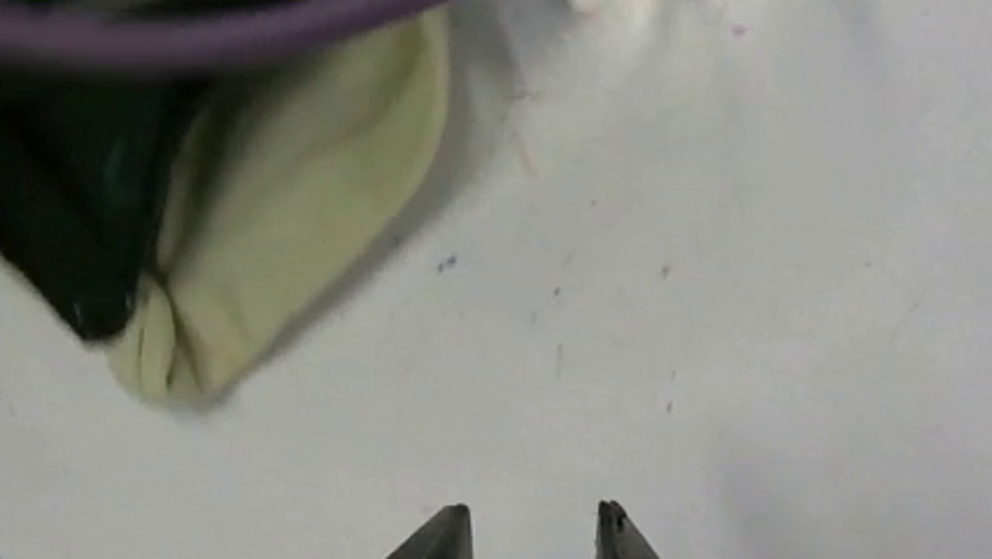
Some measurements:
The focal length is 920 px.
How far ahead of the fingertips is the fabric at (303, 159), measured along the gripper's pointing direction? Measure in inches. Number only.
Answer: 5.7
